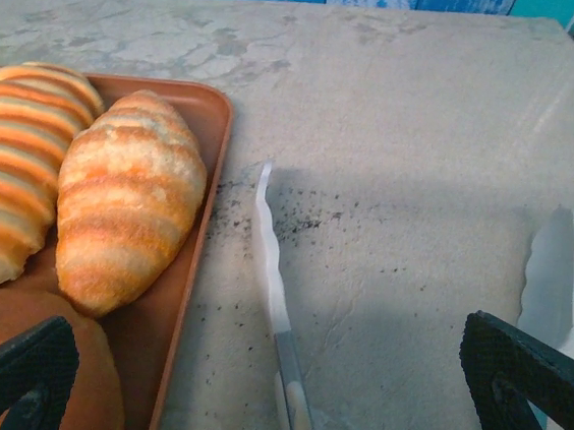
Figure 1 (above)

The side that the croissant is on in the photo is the left.
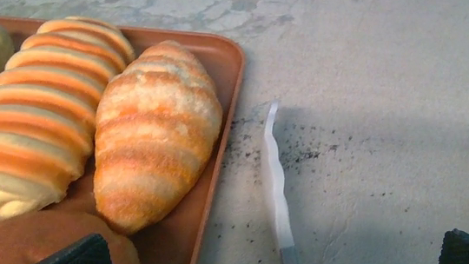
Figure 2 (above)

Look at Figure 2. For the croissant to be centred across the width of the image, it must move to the right.
